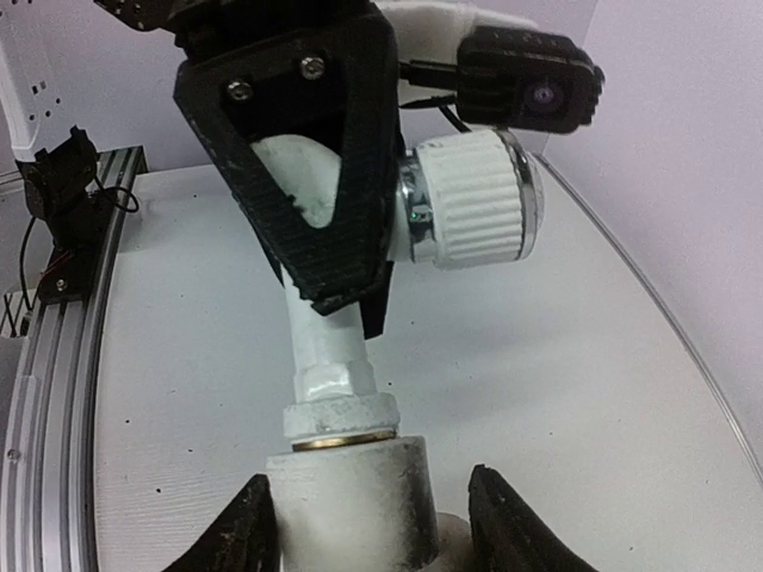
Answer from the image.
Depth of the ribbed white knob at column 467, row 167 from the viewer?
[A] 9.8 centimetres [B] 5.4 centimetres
A
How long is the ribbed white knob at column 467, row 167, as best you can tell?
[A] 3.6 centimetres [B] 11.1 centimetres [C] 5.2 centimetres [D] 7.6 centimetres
A
